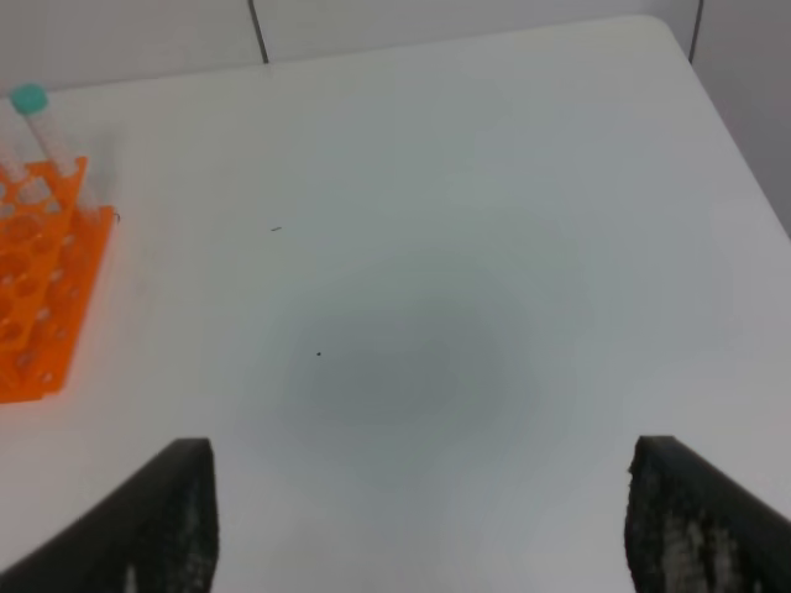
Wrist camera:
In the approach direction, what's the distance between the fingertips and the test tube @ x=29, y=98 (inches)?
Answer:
Around 15.1 in to go.
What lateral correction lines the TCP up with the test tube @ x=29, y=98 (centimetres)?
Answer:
Around 23.0 cm to the left.
